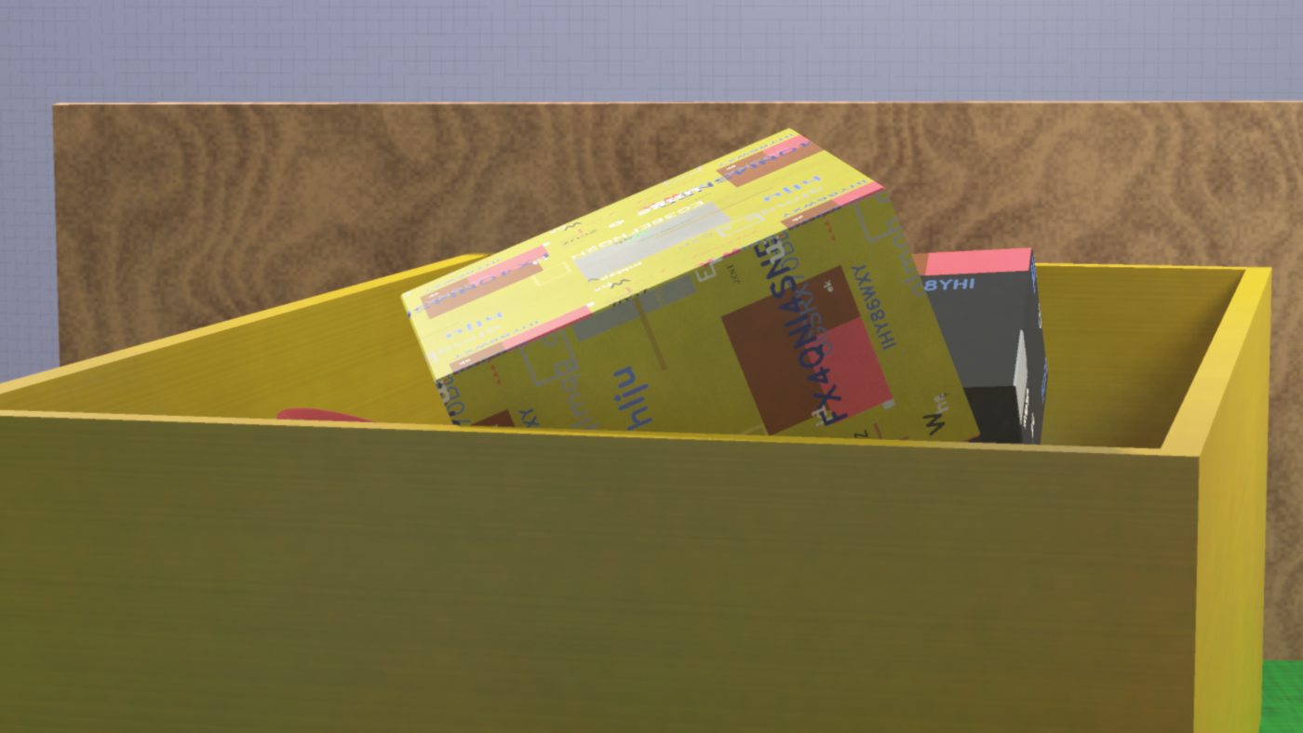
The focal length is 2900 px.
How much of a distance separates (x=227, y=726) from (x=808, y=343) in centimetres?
21.4

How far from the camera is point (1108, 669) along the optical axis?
824 millimetres

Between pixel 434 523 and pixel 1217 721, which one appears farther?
pixel 1217 721

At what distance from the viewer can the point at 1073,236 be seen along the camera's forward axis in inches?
59.48

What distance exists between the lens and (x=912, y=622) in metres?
0.836

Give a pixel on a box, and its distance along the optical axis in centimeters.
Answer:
[705, 313], 89.3 centimeters

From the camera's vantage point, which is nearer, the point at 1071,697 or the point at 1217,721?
the point at 1071,697

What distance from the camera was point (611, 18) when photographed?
14.979ft

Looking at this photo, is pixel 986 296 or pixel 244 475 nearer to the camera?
pixel 244 475

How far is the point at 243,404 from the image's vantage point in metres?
1.154

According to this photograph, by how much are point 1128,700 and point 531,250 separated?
0.287 meters

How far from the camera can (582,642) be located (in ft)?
2.824

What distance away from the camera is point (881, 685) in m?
0.840

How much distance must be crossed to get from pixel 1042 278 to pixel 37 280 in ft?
12.200

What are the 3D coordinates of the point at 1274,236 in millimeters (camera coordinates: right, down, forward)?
(324, -68, 1508)

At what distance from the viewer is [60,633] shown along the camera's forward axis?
0.902m

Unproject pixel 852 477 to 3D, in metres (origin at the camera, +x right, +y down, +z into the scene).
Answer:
(0.058, 0.032, 0.835)

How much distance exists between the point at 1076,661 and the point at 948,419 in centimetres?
11.3
